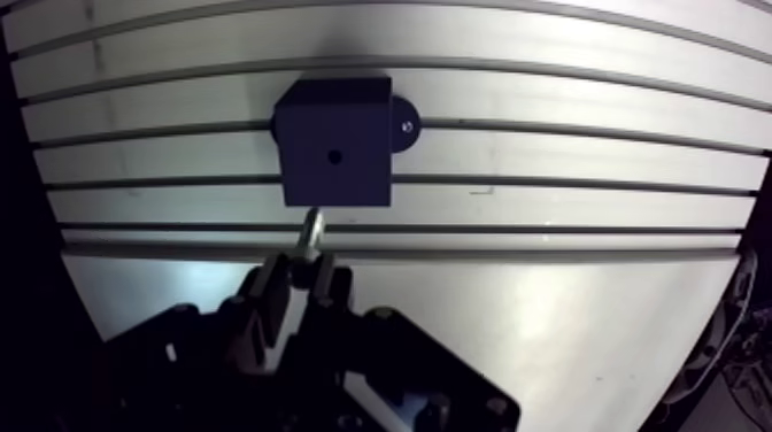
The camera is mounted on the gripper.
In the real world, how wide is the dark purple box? roughly 0.073 m
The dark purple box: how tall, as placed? roughly 0.071 m
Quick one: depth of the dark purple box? roughly 0.278 m
